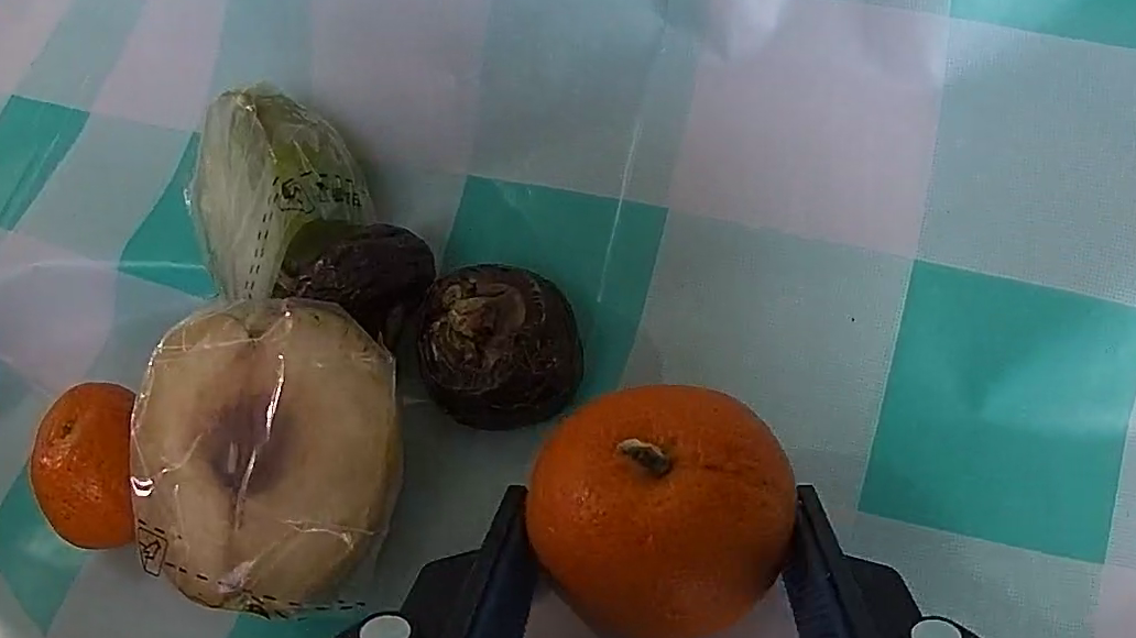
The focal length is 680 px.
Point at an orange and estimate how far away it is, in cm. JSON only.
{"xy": [663, 491], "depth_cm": 9.6}
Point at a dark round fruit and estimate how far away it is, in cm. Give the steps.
Pixel: (498, 341)
Edges: (417, 347), (581, 347)
Apparent size = 581 - 417 = 164 px
True size ≈ 3.5 cm
Distance from the camera = focal length * true size / apparent size = 680 * 3.5 / 164 = 14.5 cm
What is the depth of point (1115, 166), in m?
0.114
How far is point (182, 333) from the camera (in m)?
0.116
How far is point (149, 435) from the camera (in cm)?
10.8
